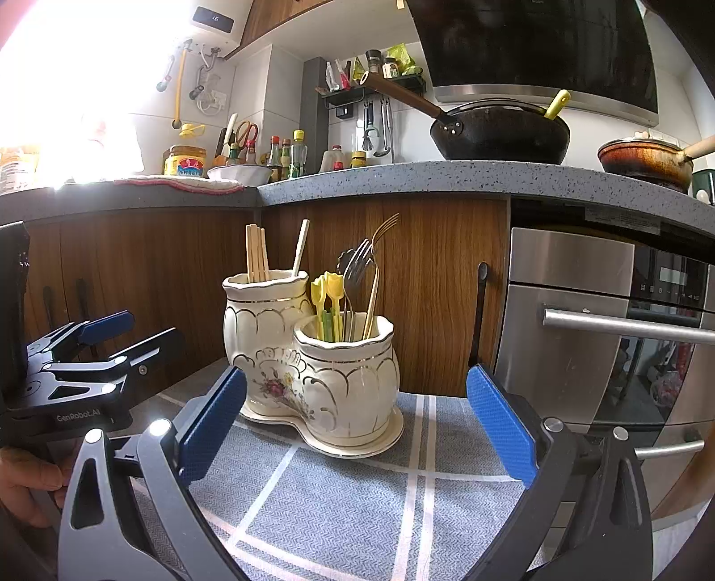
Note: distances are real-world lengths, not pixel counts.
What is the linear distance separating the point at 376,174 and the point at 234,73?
1121mm

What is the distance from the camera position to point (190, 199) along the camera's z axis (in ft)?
1.241

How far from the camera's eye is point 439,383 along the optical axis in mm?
410

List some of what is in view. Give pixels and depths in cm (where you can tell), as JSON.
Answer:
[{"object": "steel oven", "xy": [603, 322]}, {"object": "black wok", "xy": [500, 129], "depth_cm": 41.1}, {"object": "cream ceramic double utensil holder", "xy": [313, 371], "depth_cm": 19.3}, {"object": "grey counter", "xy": [447, 174], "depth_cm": 32.1}, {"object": "grey checked cloth", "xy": [357, 500], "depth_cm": 16.8}]

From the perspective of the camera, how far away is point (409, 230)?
393 millimetres

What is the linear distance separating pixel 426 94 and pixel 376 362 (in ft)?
3.354

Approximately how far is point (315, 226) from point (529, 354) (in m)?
0.408

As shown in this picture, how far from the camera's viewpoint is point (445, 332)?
392 millimetres

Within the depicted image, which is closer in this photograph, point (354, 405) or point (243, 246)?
point (354, 405)

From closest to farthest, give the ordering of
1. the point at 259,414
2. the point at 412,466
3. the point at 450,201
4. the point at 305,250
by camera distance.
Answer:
the point at 412,466 → the point at 259,414 → the point at 450,201 → the point at 305,250

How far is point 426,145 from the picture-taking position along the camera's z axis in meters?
0.863

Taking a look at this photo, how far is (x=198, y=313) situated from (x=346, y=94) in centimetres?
93.1

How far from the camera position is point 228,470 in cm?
18.5

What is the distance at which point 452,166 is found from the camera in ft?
1.034

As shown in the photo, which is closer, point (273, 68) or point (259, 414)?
point (259, 414)

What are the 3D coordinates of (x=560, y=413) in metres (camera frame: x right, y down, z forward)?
(0.322, 0.189, 0.311)

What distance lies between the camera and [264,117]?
0.835m

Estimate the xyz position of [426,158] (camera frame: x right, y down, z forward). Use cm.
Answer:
(25.7, -48.1, 87.7)
